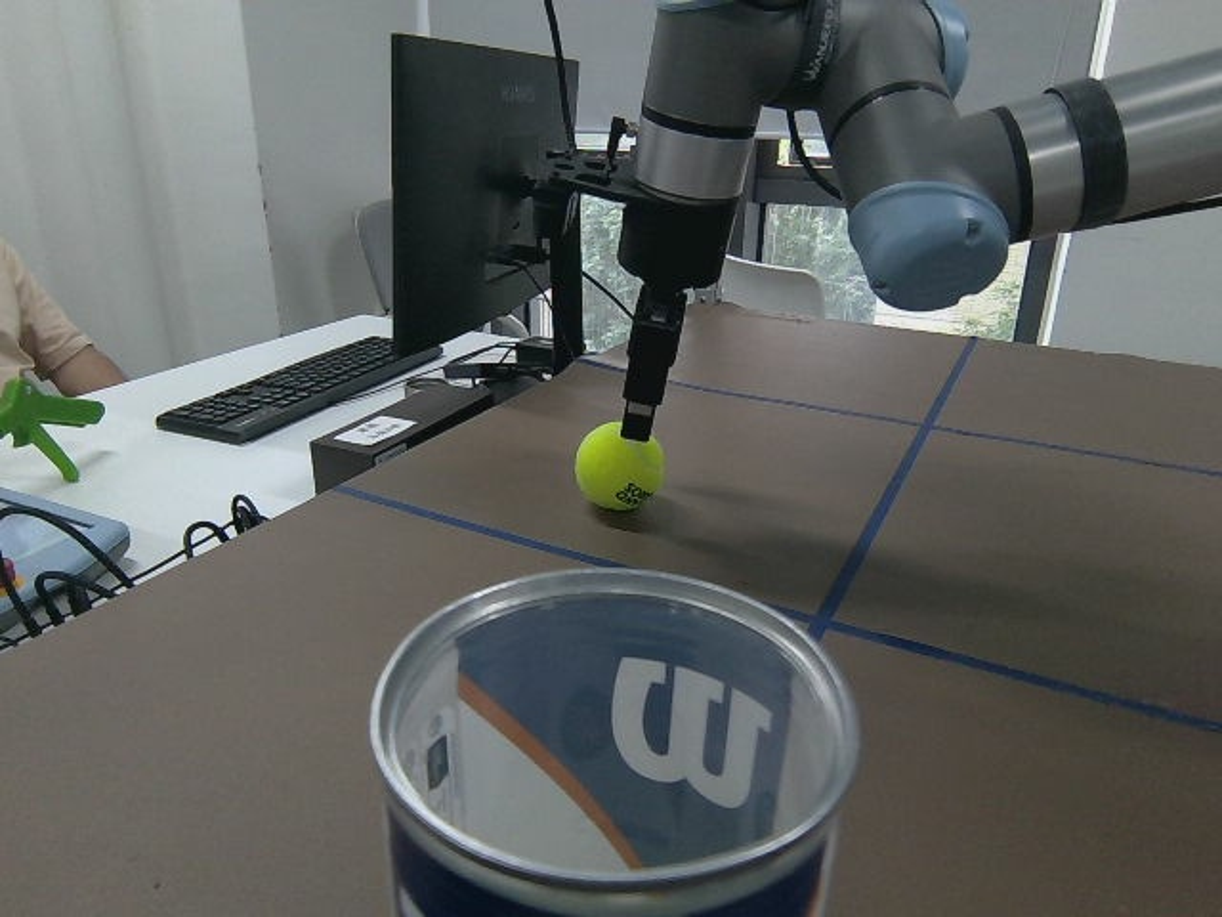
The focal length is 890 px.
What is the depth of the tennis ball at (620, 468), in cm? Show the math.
Actual span ~ 6.9 cm
Opposite edges: (577, 451), (659, 485)
Span in the image = sqrt((659 - 577)**2 + (485 - 451)**2) = 89 px
Depth = focal length * actual span / span in the image = 890 * 6.9 / 89 = 69.0 cm
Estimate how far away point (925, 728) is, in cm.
45.8
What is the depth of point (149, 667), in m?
0.493
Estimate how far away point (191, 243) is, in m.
2.210
